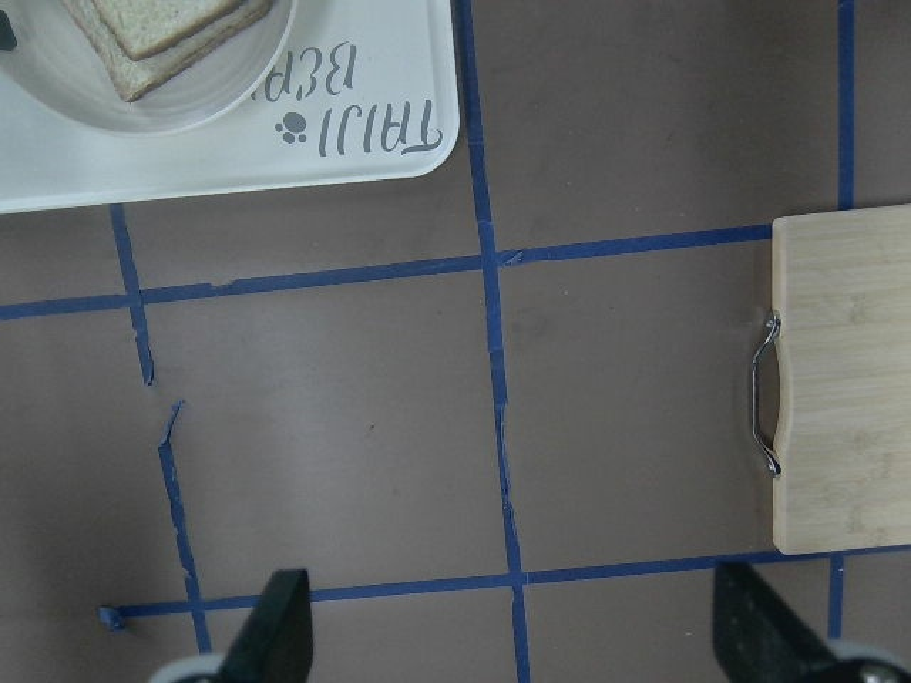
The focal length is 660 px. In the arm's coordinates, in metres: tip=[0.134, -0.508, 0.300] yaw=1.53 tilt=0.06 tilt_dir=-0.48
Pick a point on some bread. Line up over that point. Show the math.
Bread: pixel (137, 77)
Where the gripper would land: (488, 360)
Gap right in the picture ≈ -0.213 m
Gap up in the picture ≈ 0.183 m
Picture right, in the arm's axes = (cos(yaw), sin(yaw)) = (cos(1.53), sin(1.53)) = (0.041, 0.999)
Picture up, in the arm's axes = (-sin(yaw), cos(yaw)) = (-0.999, 0.041)
Move = gap right × picture right + gap up × picture up = -0.213 × (0.041, 0.999) + 0.183 × (-0.999, 0.041) = (-0.192, -0.205) m
Goal = tip + move = (0.134, -0.508) + (-0.192, -0.205) = (-0.058, -0.713) m
Distance to move = √((-0.192)² + (-0.205)²) = 0.281 m
Lined up before moving (within 0.02 m)? 0.281 ≥ 0.02, so no
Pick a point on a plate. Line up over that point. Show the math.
Plate: pixel (54, 64)
Where the gripper would land: (488, 360)
Gap right in the picture ≈ -0.276 m
Gap up in the picture ≈ 0.197 m
Picture right, in the arm's axes = (cos(yaw), sin(yaw)) = (cos(1.53), sin(1.53)) = (0.041, 0.999)
Picture up, in the arm's axes = (-sin(yaw), cos(yaw)) = (-0.999, 0.041)
Move = gap right × picture right + gap up × picture up = -0.276 × (0.041, 0.999) + 0.197 × (-0.999, 0.041) = (-0.208, -0.268) m
Goal = tip + move = (0.134, -0.508) + (-0.208, -0.268) = (-0.074, -0.776) m
Distance to move = √((-0.208)² + (-0.268)²) = 0.339 m
Lined up before moving (within 0.02 m)? 0.339 ≥ 0.02, so no
